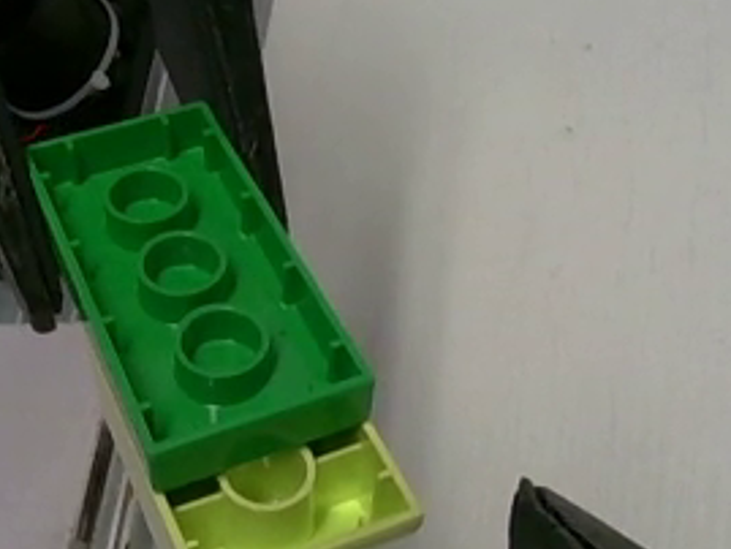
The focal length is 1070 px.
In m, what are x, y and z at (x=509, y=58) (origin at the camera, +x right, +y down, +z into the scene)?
(0.052, -0.079, 0.411)

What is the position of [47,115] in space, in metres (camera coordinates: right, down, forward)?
(-0.140, -0.070, 0.468)

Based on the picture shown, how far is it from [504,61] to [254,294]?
276 millimetres

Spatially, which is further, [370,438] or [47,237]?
[47,237]

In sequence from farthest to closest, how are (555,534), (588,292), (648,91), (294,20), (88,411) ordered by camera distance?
(294,20)
(88,411)
(648,91)
(588,292)
(555,534)

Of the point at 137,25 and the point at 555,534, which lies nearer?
the point at 555,534

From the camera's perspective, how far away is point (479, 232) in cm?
38.1

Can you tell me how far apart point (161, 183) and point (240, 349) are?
0.035 metres

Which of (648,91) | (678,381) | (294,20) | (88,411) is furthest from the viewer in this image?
(294,20)

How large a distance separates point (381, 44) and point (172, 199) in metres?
0.284

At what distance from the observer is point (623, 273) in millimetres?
352

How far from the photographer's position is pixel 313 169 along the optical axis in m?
0.424

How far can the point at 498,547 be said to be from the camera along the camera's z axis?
1.070 feet

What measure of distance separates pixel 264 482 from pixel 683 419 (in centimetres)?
21.2

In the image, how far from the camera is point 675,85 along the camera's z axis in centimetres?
37.7

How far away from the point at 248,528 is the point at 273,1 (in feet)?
1.232

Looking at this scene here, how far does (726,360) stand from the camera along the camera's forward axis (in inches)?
12.82

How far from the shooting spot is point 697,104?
370mm

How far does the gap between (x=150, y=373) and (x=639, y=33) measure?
293 mm

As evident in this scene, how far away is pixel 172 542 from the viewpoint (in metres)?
0.130

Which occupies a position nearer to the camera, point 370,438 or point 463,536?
point 370,438

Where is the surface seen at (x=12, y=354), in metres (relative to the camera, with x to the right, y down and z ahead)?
(-0.151, 0.034, 0.444)

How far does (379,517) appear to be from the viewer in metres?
0.138
